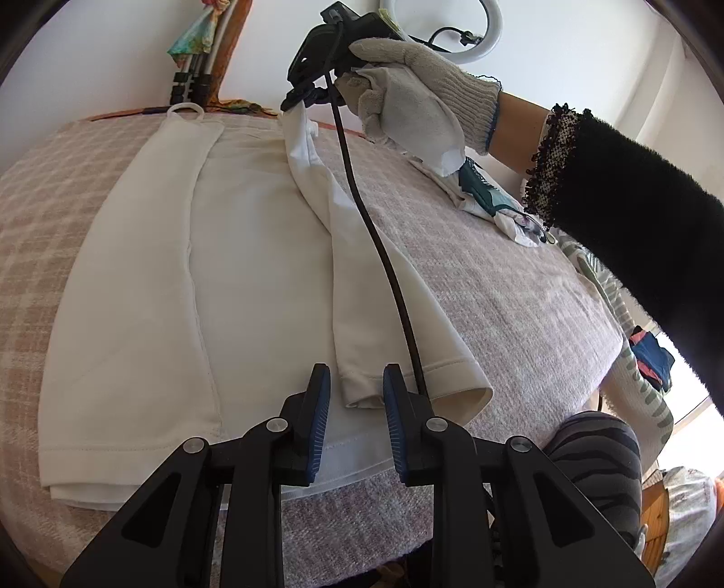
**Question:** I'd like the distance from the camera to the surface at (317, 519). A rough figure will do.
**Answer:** 8 cm

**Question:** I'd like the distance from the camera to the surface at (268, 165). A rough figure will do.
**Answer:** 24 cm

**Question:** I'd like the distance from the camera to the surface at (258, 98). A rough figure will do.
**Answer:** 41 cm

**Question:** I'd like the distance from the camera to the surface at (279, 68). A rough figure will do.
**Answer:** 38 cm

